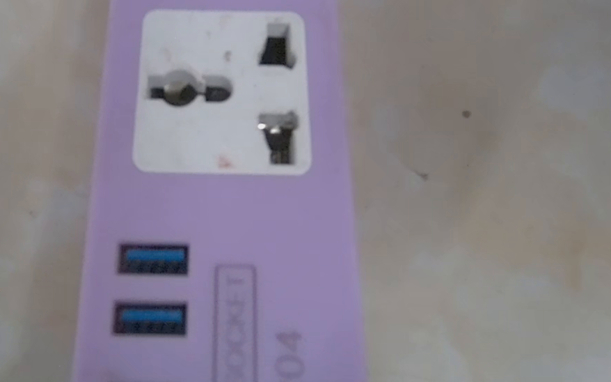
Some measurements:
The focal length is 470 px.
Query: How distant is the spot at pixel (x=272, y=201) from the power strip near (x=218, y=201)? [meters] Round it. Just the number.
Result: 0.01
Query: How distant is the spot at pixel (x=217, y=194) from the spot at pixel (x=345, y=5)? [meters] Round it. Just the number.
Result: 0.07
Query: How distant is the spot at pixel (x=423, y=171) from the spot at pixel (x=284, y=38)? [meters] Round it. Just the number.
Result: 0.05
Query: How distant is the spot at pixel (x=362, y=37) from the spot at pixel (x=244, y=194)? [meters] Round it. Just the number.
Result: 0.07
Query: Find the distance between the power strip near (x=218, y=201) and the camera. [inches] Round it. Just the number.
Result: 3
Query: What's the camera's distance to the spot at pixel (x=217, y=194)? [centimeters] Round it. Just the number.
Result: 8
